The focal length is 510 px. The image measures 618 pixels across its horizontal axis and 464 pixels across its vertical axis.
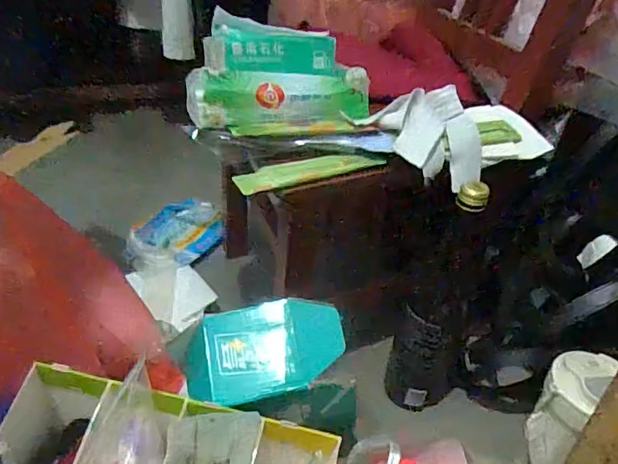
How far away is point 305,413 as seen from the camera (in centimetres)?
50.3

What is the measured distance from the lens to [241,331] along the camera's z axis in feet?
1.572

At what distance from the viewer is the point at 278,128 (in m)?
0.483

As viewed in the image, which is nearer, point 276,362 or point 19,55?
point 276,362

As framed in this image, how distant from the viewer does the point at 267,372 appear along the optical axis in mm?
465

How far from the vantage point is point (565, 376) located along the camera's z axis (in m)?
0.524

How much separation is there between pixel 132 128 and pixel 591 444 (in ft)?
3.592

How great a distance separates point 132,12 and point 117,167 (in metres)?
0.350

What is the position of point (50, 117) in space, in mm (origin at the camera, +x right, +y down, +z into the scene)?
(-573, -255, 1123)

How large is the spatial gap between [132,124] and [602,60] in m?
0.989

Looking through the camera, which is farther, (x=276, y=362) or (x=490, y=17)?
(x=490, y=17)

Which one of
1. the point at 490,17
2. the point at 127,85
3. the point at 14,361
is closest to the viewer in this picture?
the point at 14,361

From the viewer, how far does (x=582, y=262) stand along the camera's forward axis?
0.589 m

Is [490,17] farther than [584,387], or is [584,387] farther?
[490,17]

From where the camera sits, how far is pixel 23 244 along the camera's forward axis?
1.513 ft

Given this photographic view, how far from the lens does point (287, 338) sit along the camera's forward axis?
0.477 m

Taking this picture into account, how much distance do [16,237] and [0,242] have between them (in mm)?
17

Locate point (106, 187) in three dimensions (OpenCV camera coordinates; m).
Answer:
(-0.483, -0.107, 1.209)

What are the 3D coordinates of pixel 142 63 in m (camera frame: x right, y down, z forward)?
(-0.379, -0.384, 1.156)

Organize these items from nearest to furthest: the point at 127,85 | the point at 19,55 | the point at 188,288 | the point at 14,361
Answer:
the point at 14,361, the point at 188,288, the point at 19,55, the point at 127,85

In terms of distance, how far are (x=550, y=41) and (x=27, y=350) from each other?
59.9cm

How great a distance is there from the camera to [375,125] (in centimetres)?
49.7

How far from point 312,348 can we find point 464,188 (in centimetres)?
21.1
